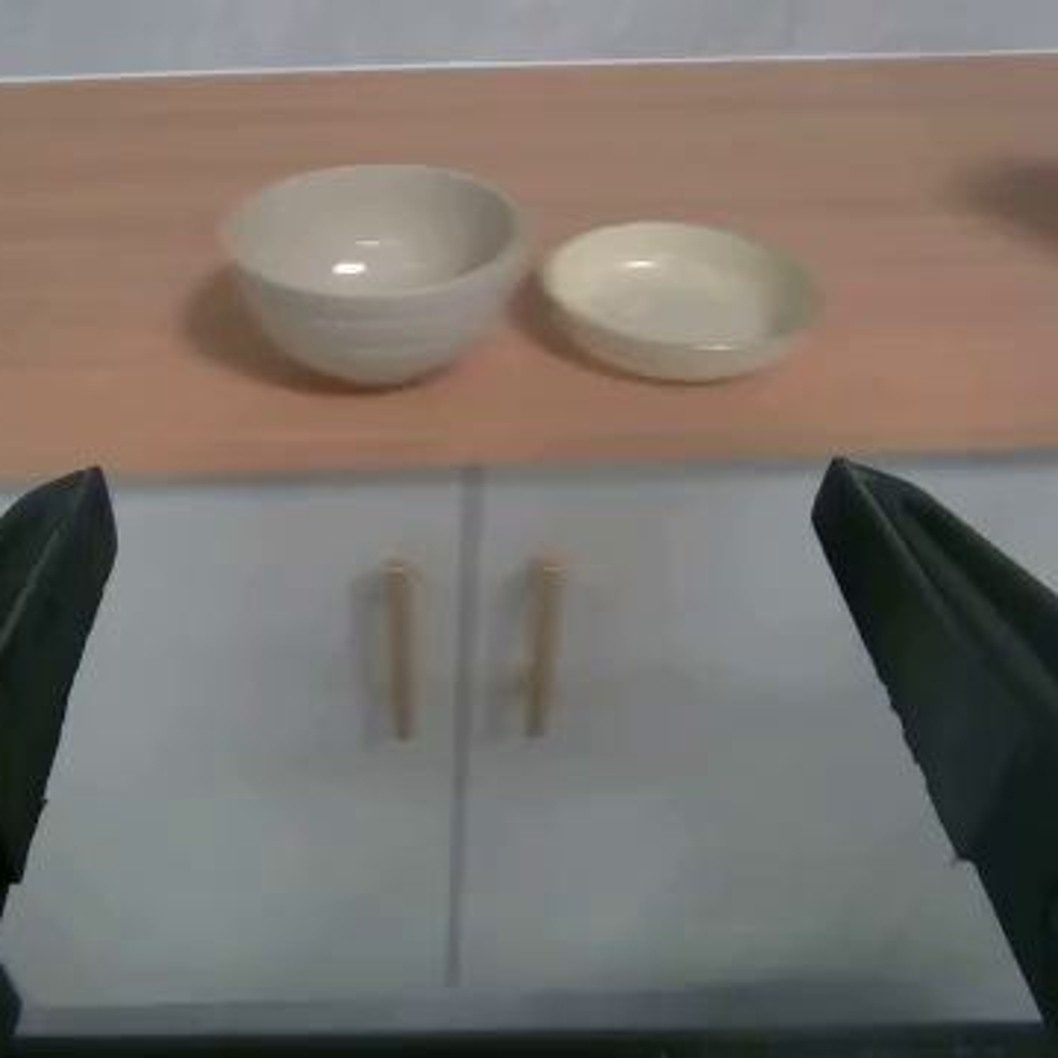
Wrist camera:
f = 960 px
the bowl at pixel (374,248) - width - 5 in
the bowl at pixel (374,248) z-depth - 20 in
